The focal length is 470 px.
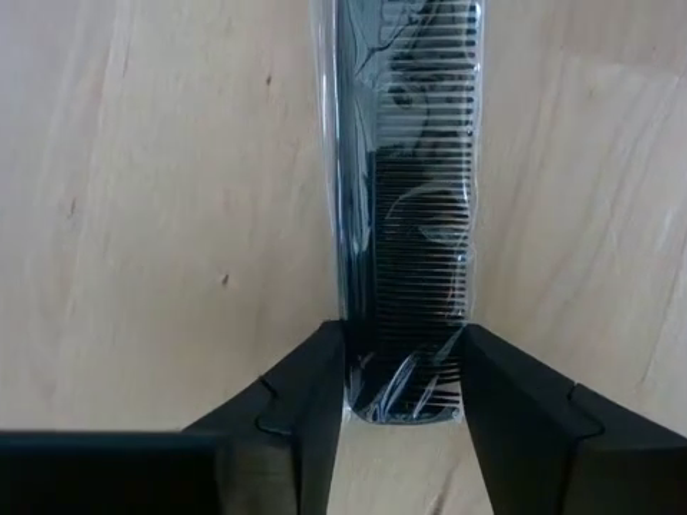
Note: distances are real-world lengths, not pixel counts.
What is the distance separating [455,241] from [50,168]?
83mm

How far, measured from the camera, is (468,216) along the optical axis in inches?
3.44

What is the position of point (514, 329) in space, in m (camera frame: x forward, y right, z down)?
(0.094, 0.035, 0.015)

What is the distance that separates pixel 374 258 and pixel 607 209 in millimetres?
47

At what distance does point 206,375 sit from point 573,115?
3.61 inches

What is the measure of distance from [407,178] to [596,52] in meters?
0.044

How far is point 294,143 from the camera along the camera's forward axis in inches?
3.54

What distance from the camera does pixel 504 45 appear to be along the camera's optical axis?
88 millimetres

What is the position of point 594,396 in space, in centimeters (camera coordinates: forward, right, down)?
(6.9, 3.9, 2.1)

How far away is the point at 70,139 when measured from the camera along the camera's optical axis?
0.313ft

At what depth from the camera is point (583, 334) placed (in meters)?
0.093

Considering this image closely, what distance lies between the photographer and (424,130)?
0.085 m

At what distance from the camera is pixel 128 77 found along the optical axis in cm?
9.3

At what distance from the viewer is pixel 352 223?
0.288 feet

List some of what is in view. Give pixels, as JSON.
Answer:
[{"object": "clear packet", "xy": [405, 215]}]
